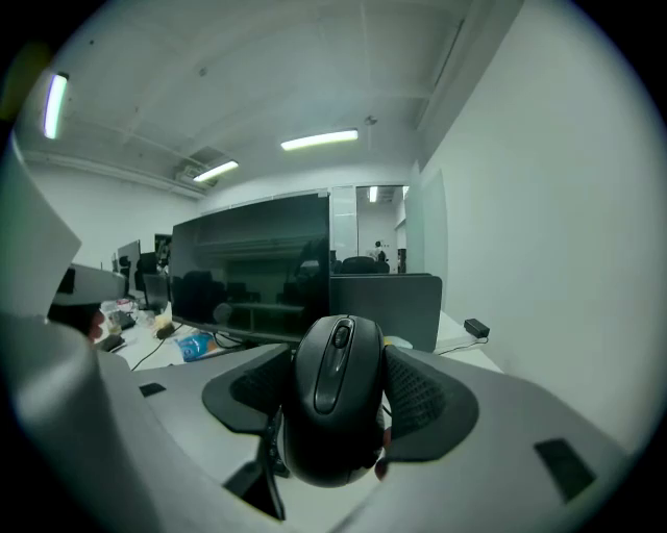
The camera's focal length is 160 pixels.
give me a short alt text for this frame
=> A gripper holds a black computer mouse in front of a dark monitor in a white office.
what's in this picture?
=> A fisheye view of an office desk with a black computer mouse between the gripper jaws, a large dark monitor behind it, some clutter on the left and lit ceiling lights above.
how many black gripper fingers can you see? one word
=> Two
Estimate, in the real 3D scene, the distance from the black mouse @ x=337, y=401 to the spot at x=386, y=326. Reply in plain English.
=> The distance is about 0.40 m.
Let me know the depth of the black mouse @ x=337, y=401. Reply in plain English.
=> Its depth is about 0.07 m.
